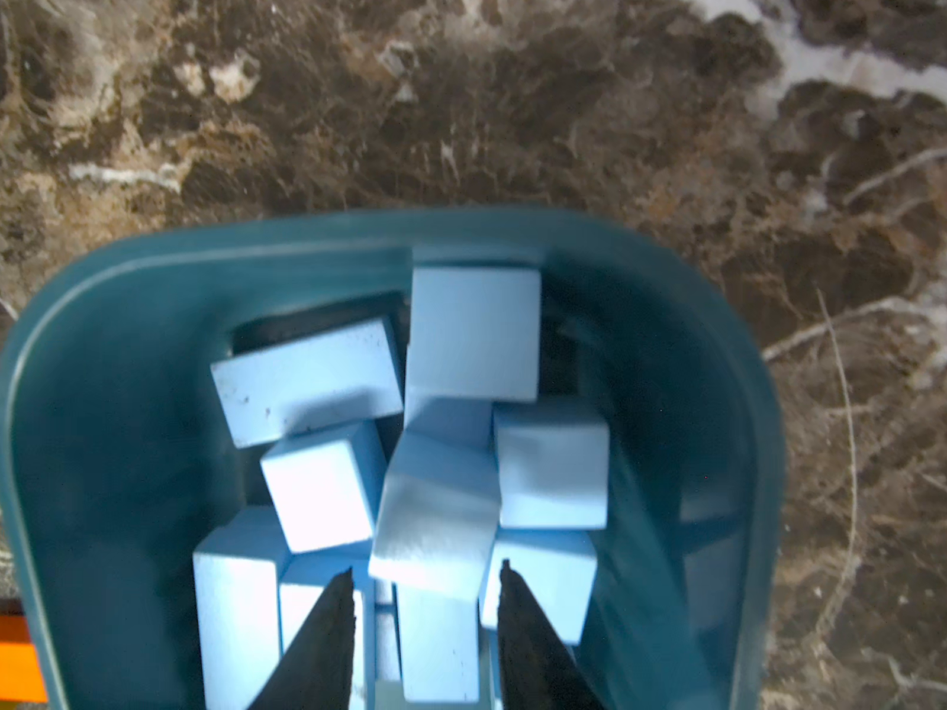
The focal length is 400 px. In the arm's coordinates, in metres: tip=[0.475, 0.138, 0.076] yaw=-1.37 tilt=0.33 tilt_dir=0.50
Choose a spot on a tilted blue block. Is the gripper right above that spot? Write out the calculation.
Tilted blue block: pixel (435, 530)
Where the gripper would land: (426, 560)
Offset right in the image ≈ 0.002 m
Offset up in the image ≈ 0.009 m
Image right, in the arm's axes = (cos(yaw), sin(yaw)) = (cos(-1.37), sin(-1.37)) = (0.199, -0.980)
Image up, in the arm's axes = (-sin(yaw), cos(yaw)) = (0.980, 0.199)
Move = offset right × image right + offset up × image up = 0.002 × (0.199, -0.980) + 0.009 × (0.980, 0.199) = (0.009, 0.000) m
Target = tip + move = (0.475, 0.138) + (0.009, 0.000) = (0.484, 0.138) m
Length of the move = √(0.009² + 0.000²) = 0.009 m
Lined up (within 0.02 m)? 0.009 < 0.02, so yes
